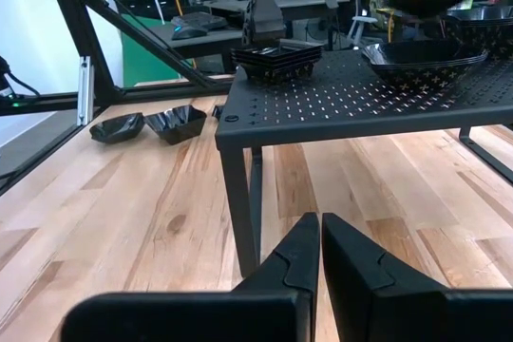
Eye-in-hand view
**On the image's horizontal axis, does the perforated tray at (339,104) fall left or right of the black dish at (177,123)?**
Right.

**So the gripper opens to 170mm. Is the black dish at (177,123) narrow enough for it? Answer yes or no.**
Yes.

**i need to know: does the perforated tray at (339,104) go farther from the camera or closer to the camera when it's moved to the black dish at (177,123)?**
Farther.

